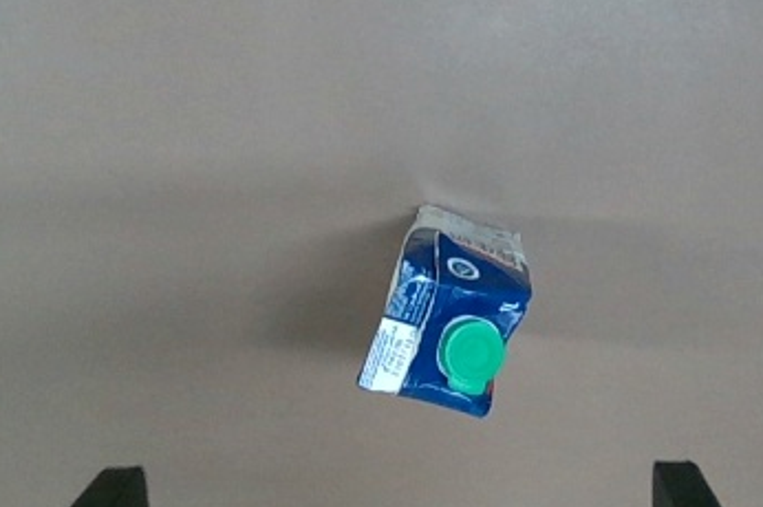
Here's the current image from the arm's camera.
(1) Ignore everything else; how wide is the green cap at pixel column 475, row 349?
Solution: I'd estimate 31mm.
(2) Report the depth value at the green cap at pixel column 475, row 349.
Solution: About 415mm from the camera.
